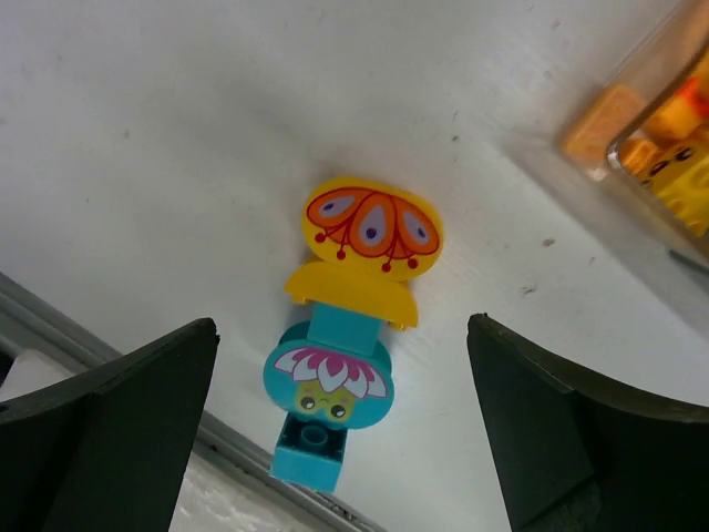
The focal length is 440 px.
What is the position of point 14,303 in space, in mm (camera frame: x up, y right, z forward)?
(-20, -202, 256)

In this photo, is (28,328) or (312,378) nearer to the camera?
(312,378)

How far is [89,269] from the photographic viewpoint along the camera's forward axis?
0.245 metres

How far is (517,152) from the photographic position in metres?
0.208

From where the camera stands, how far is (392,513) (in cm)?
28.6

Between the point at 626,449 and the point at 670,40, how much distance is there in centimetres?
20.3

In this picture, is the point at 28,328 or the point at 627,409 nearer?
the point at 627,409

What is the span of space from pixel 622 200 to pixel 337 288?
0.475ft

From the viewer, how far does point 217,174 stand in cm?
22.2

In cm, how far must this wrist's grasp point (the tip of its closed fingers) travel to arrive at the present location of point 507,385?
5.9

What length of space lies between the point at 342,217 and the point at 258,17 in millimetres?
100

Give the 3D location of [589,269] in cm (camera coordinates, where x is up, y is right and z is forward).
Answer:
(0.0, 12.0, 22.4)

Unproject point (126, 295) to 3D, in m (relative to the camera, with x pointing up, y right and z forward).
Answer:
(-0.015, -0.131, 0.249)

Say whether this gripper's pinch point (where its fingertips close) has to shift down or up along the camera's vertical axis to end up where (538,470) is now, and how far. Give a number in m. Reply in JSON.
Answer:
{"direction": "down", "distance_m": 0.023}

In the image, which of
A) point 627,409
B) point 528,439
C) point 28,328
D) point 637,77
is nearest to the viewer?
point 627,409

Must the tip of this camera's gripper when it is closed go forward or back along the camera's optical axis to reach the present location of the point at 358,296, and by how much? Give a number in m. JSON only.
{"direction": "forward", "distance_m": 0.050}

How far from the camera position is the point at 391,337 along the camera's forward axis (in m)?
0.244

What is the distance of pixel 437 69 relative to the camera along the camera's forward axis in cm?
19.9

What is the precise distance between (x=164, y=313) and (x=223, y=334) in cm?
3.6

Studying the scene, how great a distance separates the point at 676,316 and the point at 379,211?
0.171 m

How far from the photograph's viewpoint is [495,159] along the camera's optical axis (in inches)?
8.26

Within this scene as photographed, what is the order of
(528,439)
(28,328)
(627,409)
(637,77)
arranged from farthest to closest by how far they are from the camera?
(28,328), (637,77), (528,439), (627,409)

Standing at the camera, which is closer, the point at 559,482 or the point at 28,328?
the point at 559,482

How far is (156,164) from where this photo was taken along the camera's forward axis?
8.77 inches

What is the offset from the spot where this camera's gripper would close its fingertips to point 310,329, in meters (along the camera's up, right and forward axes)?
(-0.009, -0.016, 0.055)

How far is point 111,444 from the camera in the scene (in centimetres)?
8.6

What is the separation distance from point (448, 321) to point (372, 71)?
0.133 meters
